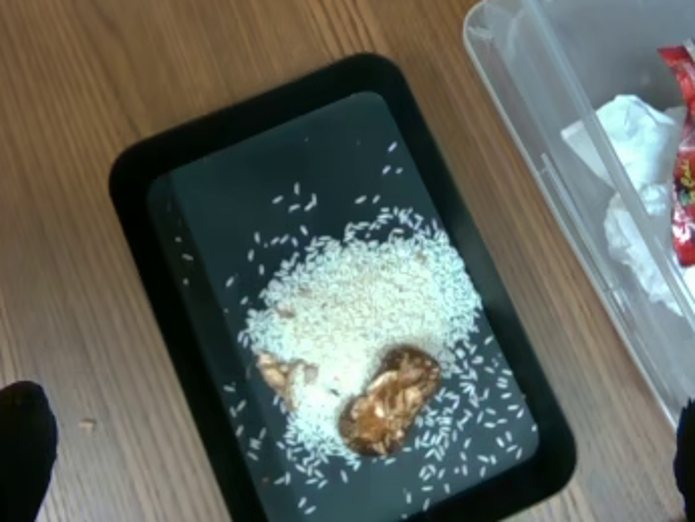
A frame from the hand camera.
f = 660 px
the brown food scrap at 381,412 est. width:
3.2 cm
the brown food scrap at 381,412 overall length:
6.8 cm
